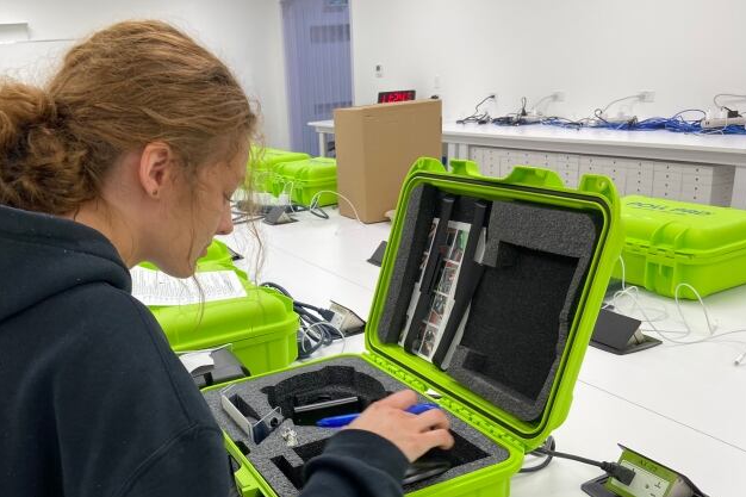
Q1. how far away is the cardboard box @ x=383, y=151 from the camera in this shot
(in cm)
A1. I'd estimate 226.3 cm.

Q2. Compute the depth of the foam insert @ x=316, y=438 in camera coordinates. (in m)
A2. Maybe 0.998 m.

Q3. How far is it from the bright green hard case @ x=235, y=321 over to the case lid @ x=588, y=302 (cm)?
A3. Best guess: 55.7 cm.

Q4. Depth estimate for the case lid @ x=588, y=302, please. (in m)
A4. About 0.915 m from the camera.

